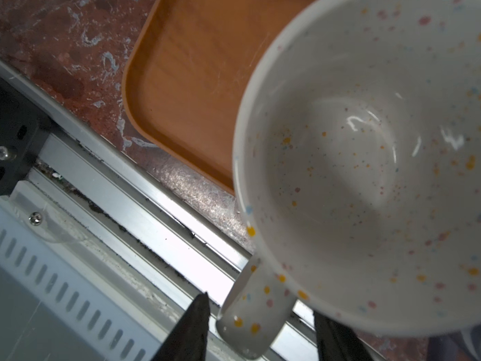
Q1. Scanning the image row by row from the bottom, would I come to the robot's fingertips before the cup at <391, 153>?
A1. yes

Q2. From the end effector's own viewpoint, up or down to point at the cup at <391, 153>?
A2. up

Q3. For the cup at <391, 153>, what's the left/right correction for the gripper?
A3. 0.081 metres to the right

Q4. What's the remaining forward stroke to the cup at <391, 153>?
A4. 0.065 metres

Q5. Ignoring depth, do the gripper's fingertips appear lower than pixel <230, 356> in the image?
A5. no

